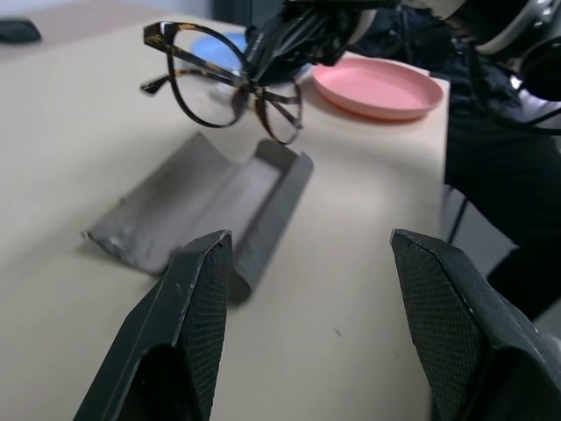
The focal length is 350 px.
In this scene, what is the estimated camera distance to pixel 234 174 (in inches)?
13.14

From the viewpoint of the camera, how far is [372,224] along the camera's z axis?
0.301 metres

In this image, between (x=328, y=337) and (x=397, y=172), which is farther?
(x=397, y=172)

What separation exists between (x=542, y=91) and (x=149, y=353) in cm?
36.3

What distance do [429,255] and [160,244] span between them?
212 millimetres

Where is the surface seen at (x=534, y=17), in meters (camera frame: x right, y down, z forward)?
(0.197, -0.152, 0.269)

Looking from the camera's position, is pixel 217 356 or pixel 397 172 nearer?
pixel 217 356

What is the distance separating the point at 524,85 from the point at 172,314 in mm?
357

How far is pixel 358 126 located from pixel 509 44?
187 millimetres

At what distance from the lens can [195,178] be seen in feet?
0.992

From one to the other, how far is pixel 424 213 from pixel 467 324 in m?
0.278

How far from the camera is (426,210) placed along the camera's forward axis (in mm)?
326

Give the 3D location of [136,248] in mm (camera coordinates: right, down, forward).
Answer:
(-102, 26, 242)

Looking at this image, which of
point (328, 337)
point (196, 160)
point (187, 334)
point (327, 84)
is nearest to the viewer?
point (187, 334)

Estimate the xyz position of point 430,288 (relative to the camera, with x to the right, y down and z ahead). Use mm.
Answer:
(33, 17, 78)

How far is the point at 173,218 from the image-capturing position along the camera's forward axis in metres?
0.270

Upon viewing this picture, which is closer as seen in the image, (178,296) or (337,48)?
(178,296)

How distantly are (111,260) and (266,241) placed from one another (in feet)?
0.360

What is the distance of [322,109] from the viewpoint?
47.1 centimetres

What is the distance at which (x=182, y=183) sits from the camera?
29.0 centimetres

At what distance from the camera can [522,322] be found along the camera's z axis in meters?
0.062

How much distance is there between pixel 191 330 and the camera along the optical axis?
6.5 cm

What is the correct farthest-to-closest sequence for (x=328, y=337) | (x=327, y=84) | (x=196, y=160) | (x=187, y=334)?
1. (x=327, y=84)
2. (x=196, y=160)
3. (x=328, y=337)
4. (x=187, y=334)
